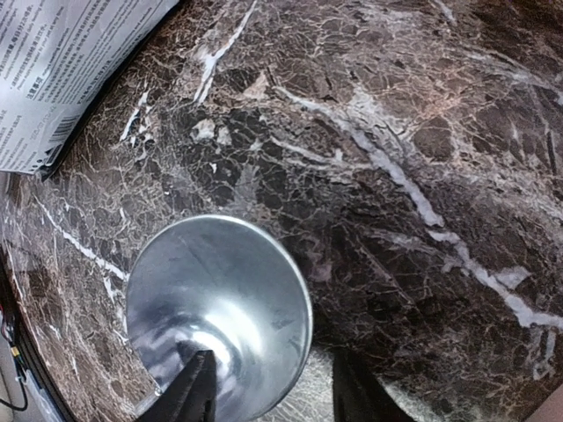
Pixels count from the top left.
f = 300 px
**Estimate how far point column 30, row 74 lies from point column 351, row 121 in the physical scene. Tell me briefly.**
About 18.6 cm.

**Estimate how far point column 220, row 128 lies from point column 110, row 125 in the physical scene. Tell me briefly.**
About 11.1 cm.

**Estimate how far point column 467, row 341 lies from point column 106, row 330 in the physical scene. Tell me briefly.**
About 22.4 cm.

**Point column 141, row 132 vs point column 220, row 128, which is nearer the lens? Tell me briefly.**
point column 220, row 128

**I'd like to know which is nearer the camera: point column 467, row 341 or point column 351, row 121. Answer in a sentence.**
That would be point column 467, row 341.

